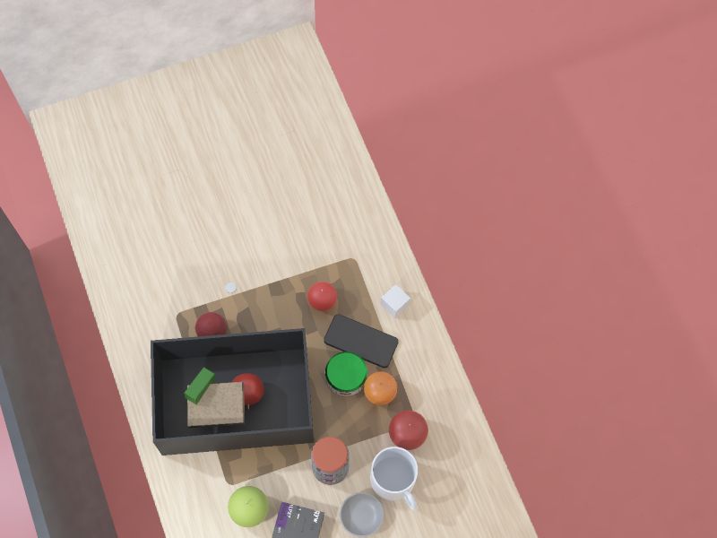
How far apart, point to point, are the jar @ (x=330, y=460) and the bowl @ (x=361, y=515) (metres)? Number only.
0.16

How far apart, point to point, are the phone @ (x=361, y=341) and the ball @ (x=211, y=325) (metres)? Number only.
0.31

How far apart, point to point, are point (x=329, y=290) and point (x=255, y=487) (metres)? Number only.
0.42

How far apart, point to point, are point (x=450, y=314) and point (x=301, y=121) (metres)? Number only.
0.82

How far apart, point to point, are point (x=57, y=368) and point (x=146, y=497) (metres)? Number only.
0.40

Point (x=146, y=497) is further than the phone @ (x=361, y=341) by how much (metres)? Number only.
0.58

From this vantage point, how far off is the jar @ (x=330, y=460) (metres)? Number only.
2.10

